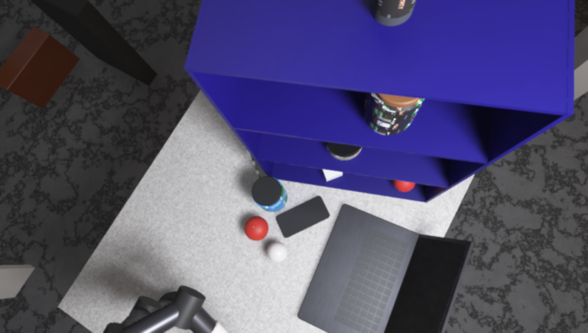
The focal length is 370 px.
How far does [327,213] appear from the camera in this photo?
3.477 ft

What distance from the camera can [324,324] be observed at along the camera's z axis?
3.235 feet

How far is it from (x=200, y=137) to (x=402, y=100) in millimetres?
781

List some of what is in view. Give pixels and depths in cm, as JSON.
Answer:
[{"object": "phone", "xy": [302, 216], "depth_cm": 106.5}, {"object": "jar", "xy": [269, 194], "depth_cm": 97.8}, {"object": "laptop", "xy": [383, 278], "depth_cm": 99.9}, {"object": "ball", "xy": [277, 252], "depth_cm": 100.0}]

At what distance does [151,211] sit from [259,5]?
0.821m

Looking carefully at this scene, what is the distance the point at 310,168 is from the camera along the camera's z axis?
1.098 meters

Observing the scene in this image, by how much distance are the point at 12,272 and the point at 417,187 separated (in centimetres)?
205.6

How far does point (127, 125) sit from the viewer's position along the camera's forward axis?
2.211 metres

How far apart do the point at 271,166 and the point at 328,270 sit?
0.332 meters

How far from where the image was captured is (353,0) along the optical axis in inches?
18.60

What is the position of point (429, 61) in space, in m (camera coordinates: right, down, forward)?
(0.161, -0.125, 0.442)

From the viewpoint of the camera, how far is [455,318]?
70.28 inches

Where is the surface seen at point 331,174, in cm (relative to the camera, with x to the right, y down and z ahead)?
(10.7, 2.3, 105.1)

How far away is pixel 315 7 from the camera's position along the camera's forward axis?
0.475m

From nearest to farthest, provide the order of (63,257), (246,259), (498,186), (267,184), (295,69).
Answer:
(295,69) < (267,184) < (246,259) < (498,186) < (63,257)

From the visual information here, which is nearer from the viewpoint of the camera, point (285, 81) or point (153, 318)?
point (285, 81)

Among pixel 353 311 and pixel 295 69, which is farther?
pixel 353 311

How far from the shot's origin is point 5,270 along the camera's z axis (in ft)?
6.157
